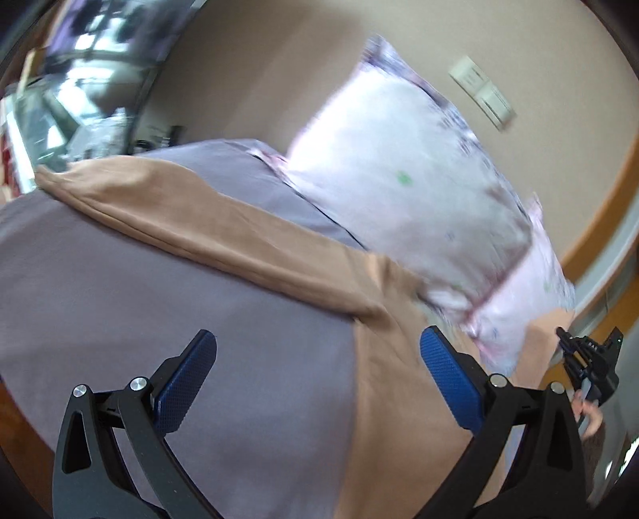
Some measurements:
<question>Locate the grey-purple bed sheet with one point.</question>
<answer>(120, 288)</answer>
<question>What's the depth of the wall switch plate at (483, 92) in this frame in inches? Just the number.</question>
<answer>14.9</answer>
<question>Which is closer to the camera if you compare the pale pink patterned pillow at (419, 176) and point (276, 368)?</question>
<answer>point (276, 368)</answer>
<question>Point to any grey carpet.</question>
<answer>Not in this picture.</answer>
<question>Point (243, 274) and point (448, 107): which one is nearer to the camera?</question>
<answer>point (243, 274)</answer>
<question>Give the pixel coordinates of the tan garment.</question>
<answer>(224, 236)</answer>
<question>how far between point (215, 371) and point (234, 143)
[inches] Just the number.</question>
<answer>16.3</answer>
